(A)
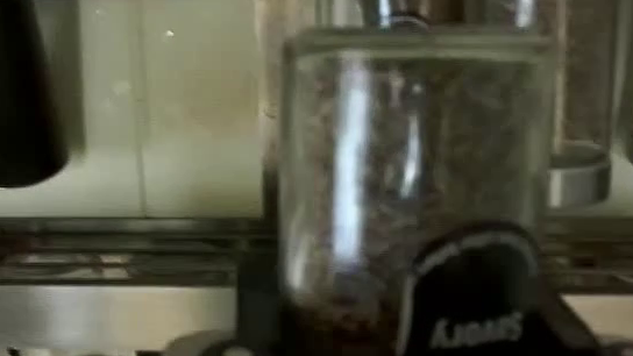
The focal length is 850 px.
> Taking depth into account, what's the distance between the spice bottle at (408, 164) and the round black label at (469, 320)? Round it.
I'd say 3 centimetres.
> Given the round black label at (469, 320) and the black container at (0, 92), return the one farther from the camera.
The black container, it's more distant.
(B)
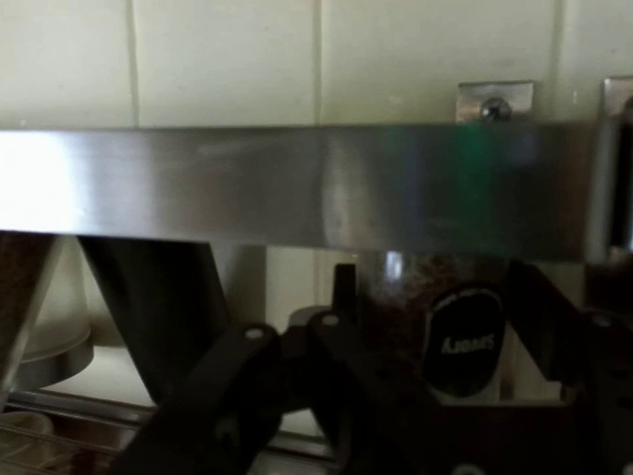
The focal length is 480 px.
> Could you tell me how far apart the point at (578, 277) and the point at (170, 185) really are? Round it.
~13 centimetres
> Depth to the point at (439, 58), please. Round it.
Looks like 17 centimetres.
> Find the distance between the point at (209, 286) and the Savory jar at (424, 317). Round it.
approx 8 centimetres
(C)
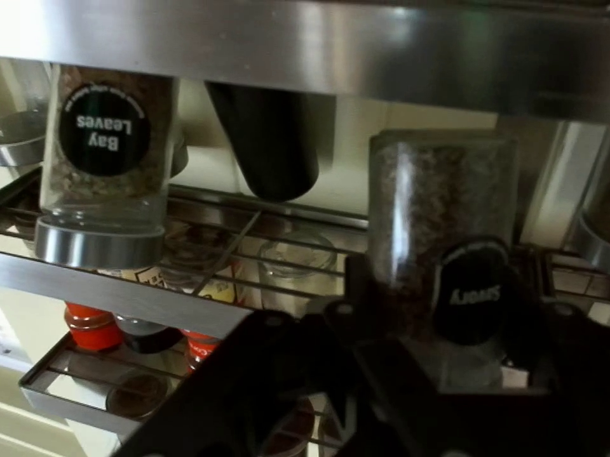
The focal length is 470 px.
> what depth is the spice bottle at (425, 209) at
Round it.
12 centimetres, roughly.
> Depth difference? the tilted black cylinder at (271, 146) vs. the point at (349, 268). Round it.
Close to 5 centimetres.
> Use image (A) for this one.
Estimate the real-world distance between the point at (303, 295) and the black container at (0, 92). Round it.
~22 centimetres
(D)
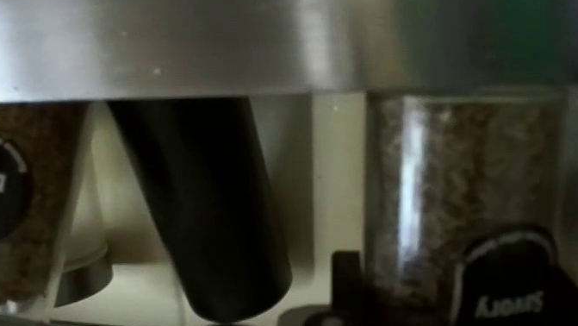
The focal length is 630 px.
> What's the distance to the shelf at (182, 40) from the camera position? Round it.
Approximately 13 centimetres.
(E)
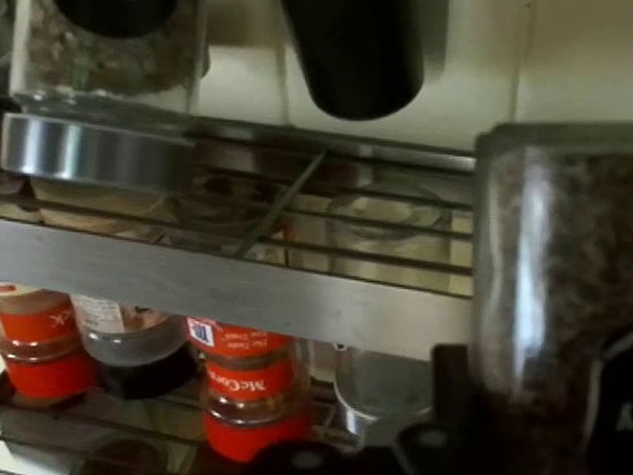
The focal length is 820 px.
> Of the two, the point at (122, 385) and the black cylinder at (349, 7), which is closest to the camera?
The black cylinder at (349, 7), it seems.
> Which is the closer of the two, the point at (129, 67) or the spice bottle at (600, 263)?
Looks like the spice bottle at (600, 263).
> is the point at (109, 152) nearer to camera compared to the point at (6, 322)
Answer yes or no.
yes
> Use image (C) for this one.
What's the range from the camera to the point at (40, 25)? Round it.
Around 15 centimetres.
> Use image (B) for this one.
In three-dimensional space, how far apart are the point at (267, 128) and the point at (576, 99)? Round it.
roughly 11 centimetres
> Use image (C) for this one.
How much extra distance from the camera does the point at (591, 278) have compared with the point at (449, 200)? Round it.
That's about 10 centimetres.
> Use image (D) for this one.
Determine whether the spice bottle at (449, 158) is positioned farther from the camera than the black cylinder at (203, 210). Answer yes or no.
no
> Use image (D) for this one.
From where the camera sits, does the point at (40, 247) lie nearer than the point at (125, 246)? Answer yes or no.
yes
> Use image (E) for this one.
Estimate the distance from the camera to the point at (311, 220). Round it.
It's 26 centimetres away.
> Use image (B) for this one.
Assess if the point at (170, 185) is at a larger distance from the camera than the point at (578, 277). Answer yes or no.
no
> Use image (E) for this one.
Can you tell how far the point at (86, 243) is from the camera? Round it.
About 25 centimetres.
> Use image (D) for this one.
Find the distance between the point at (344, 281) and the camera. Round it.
Looks like 14 centimetres.
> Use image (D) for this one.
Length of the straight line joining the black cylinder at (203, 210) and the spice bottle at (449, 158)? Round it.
The distance is about 9 centimetres.
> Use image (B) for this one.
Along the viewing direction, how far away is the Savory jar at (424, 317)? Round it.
About 14 centimetres.
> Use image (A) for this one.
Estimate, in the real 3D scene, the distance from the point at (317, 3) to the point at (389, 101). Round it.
roughly 22 centimetres
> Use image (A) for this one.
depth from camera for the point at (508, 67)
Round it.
I'd say 13 centimetres.
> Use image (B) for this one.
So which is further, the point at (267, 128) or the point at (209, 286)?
The point at (209, 286).
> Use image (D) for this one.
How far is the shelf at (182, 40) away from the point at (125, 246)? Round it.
14 centimetres or so.
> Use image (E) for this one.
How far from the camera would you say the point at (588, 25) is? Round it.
Approximately 25 centimetres.
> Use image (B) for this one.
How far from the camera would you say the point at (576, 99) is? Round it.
Approximately 16 centimetres.
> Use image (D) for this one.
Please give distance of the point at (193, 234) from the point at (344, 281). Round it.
~6 centimetres
